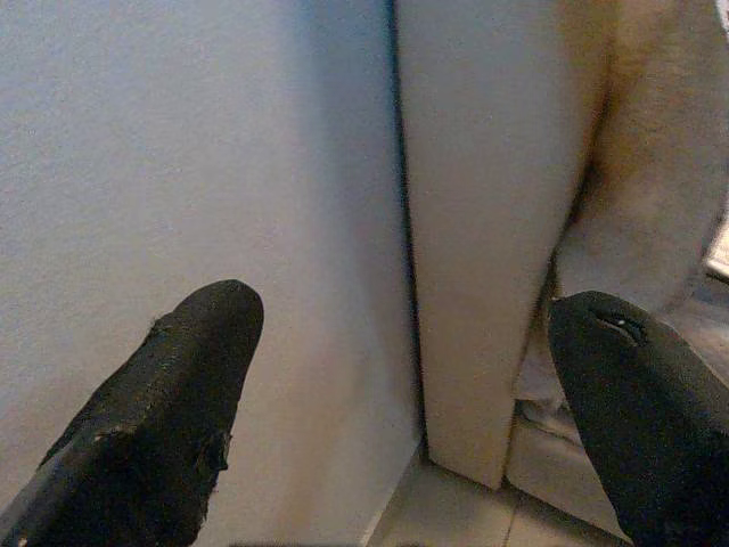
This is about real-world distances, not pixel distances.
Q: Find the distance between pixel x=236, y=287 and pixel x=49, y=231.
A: 16.4 cm
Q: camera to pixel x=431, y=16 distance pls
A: 32.1 cm
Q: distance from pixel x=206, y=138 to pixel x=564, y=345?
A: 23.9 cm
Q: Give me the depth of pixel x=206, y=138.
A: 26.9 cm
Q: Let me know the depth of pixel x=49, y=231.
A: 20.8 cm
